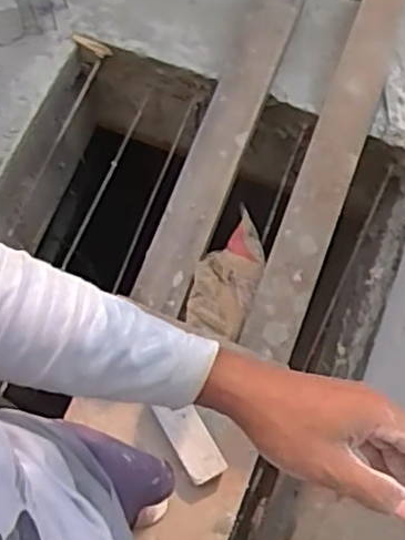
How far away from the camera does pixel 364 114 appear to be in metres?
1.67

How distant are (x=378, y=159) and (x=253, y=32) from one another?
1.399 feet

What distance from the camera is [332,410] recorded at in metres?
0.46

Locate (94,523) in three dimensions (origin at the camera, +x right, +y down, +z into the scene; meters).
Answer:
(-0.073, 0.172, 0.467)

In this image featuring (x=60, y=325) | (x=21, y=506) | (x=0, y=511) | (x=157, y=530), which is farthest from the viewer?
(x=157, y=530)

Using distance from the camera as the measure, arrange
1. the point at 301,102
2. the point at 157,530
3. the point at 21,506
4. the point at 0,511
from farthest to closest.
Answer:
the point at 301,102 → the point at 157,530 → the point at 21,506 → the point at 0,511

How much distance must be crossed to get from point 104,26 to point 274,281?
788mm

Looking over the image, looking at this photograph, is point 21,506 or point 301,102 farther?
point 301,102

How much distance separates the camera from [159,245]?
155.3 cm

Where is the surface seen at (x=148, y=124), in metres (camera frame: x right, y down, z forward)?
(-0.168, -0.449, 2.123)

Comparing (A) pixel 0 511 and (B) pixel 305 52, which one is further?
(B) pixel 305 52

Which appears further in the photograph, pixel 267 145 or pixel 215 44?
pixel 267 145

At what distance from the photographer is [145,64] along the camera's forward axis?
1.75 m

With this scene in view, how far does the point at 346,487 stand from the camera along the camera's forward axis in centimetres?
44.1

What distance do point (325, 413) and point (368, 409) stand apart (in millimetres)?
27

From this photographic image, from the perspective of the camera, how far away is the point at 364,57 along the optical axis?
1.70 m

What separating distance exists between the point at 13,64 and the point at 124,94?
0.33m

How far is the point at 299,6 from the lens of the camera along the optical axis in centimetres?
171.8

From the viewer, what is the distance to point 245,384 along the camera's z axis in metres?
0.47

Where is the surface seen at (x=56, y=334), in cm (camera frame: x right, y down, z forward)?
(-9.6, 4.2, 45.0)

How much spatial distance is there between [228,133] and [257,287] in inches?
14.95

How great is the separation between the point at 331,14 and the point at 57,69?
27.07 inches

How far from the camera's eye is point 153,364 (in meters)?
0.46
